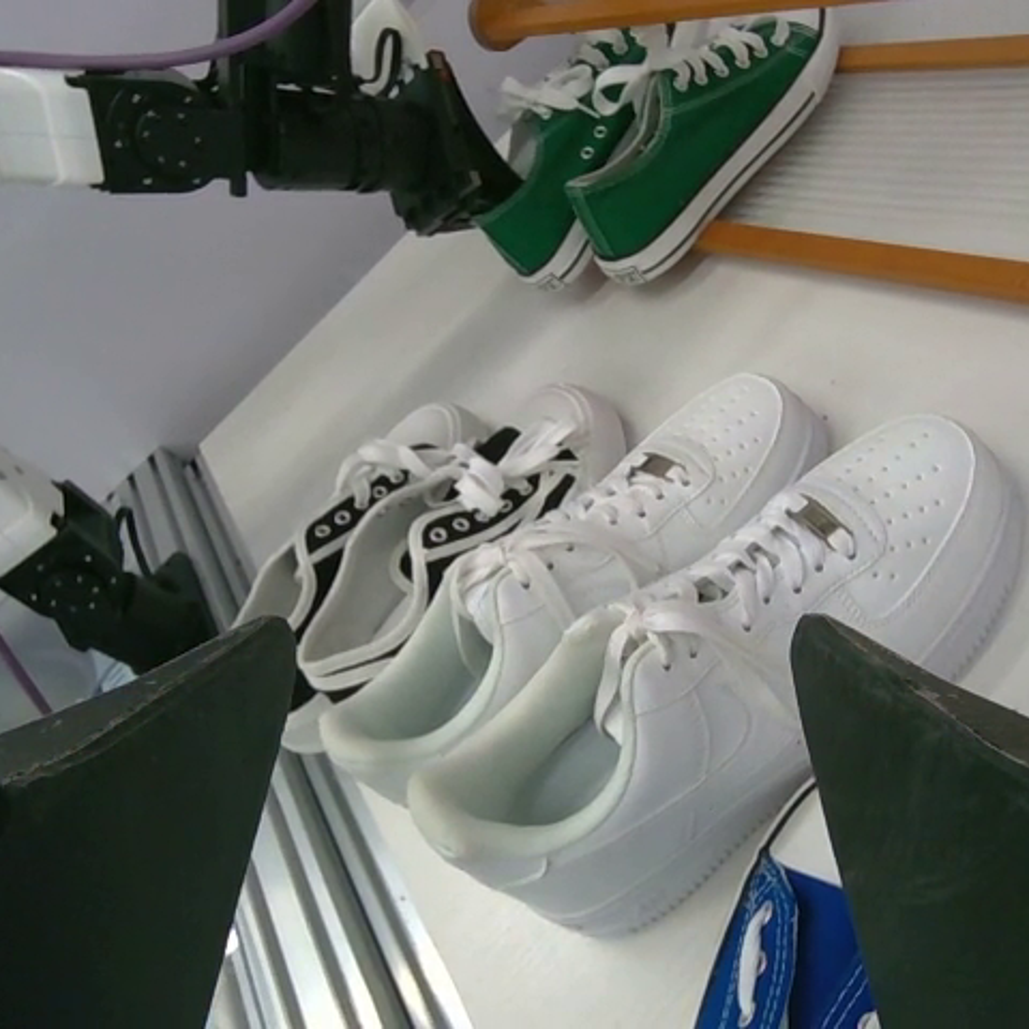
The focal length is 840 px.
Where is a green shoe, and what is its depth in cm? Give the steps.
Pixel: (721, 97)
Edge pixels: (634, 67), (752, 174)
Size in pixels = √((752 − 634)² + (174 − 67)²) = 159 px
True size ≈ 10.2 cm
Distance from the camera = focal length × true size / size in pixels = 840 × 10.2 / 159 = 53.9 cm
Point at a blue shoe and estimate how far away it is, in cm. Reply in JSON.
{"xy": [787, 970], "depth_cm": 27.8}
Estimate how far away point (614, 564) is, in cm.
36.9
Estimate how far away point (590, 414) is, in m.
0.49
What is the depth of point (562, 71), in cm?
57.7
